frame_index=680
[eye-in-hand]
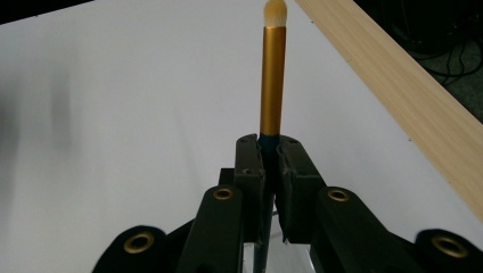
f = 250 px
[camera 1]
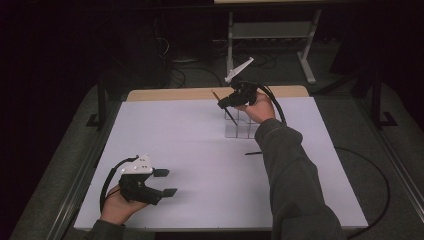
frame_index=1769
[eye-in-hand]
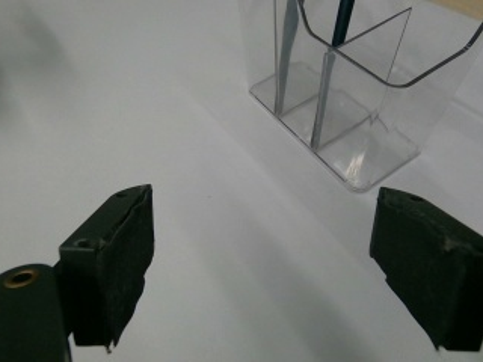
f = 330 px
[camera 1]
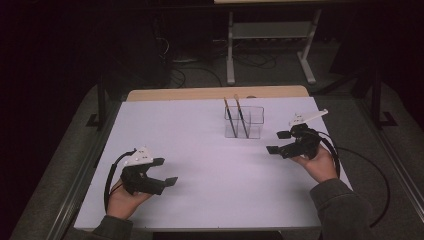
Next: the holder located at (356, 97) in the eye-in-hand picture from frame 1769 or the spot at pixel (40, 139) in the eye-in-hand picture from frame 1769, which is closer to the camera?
In the depth comparison of the holder located at (356, 97) in the eye-in-hand picture from frame 1769 and the spot at pixel (40, 139) in the eye-in-hand picture from frame 1769, the closer one is the holder located at (356, 97) in the eye-in-hand picture from frame 1769.
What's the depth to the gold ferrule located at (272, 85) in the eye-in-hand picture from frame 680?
The camera sees the gold ferrule located at (272, 85) in the eye-in-hand picture from frame 680 at a depth of 0.090 metres.
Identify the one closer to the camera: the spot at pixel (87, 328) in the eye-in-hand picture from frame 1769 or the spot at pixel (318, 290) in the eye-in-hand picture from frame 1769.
Of the spot at pixel (87, 328) in the eye-in-hand picture from frame 1769 and the spot at pixel (318, 290) in the eye-in-hand picture from frame 1769, the one in front from the camera's view is the spot at pixel (87, 328) in the eye-in-hand picture from frame 1769.
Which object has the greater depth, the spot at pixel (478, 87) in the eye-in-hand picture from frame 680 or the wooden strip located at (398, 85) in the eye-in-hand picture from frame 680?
As for the spot at pixel (478, 87) in the eye-in-hand picture from frame 680 and the wooden strip located at (398, 85) in the eye-in-hand picture from frame 680, the farther away is the spot at pixel (478, 87) in the eye-in-hand picture from frame 680.
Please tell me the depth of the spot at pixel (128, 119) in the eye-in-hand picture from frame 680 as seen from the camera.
The camera's distance to the spot at pixel (128, 119) in the eye-in-hand picture from frame 680 comes out to 0.286 metres.
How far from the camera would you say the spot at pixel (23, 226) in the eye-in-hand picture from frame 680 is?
Measured from the camera, the spot at pixel (23, 226) in the eye-in-hand picture from frame 680 is 0.235 metres away.
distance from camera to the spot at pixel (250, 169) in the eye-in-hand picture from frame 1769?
As far as I can tell, the spot at pixel (250, 169) in the eye-in-hand picture from frame 1769 is 0.229 metres from the camera.
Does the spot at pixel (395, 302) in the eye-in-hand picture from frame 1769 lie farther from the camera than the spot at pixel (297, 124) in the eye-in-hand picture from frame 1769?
No
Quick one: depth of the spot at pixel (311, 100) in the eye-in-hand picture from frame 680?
The z-distance from the camera to the spot at pixel (311, 100) in the eye-in-hand picture from frame 680 is 0.280 metres.
